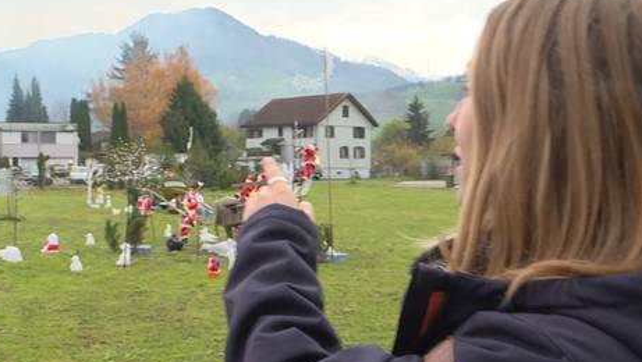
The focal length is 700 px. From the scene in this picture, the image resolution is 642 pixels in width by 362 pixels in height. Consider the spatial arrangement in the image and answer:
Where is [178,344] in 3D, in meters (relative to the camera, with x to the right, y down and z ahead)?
(-1.21, 1.39, 5.82)

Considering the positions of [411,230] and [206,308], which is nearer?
[206,308]

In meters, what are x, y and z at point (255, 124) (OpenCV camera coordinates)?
(-5.12, -4.38, 54.20)

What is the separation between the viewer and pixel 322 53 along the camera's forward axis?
1175cm

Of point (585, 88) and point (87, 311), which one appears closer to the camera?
point (585, 88)

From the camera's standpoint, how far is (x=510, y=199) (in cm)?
100

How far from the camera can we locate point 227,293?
111 centimetres

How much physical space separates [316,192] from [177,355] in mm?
24648

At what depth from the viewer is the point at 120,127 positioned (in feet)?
129

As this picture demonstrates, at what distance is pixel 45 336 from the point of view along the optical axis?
605 centimetres

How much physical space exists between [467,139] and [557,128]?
0.57ft

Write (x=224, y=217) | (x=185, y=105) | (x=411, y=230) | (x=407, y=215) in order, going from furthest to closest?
1. (x=185, y=105)
2. (x=407, y=215)
3. (x=411, y=230)
4. (x=224, y=217)

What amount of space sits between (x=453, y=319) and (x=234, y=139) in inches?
1994

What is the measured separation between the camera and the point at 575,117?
0.96 meters

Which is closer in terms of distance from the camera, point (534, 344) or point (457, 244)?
point (534, 344)

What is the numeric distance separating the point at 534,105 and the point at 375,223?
53.7ft

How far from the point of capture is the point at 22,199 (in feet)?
85.9

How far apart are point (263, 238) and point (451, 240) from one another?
1.00 ft

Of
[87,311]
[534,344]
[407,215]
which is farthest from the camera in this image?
[407,215]

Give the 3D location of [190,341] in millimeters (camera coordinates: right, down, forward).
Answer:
(-1130, 1389, 5920)

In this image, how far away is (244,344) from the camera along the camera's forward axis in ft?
3.38

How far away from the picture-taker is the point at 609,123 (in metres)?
0.96

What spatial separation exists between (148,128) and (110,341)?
4640 centimetres
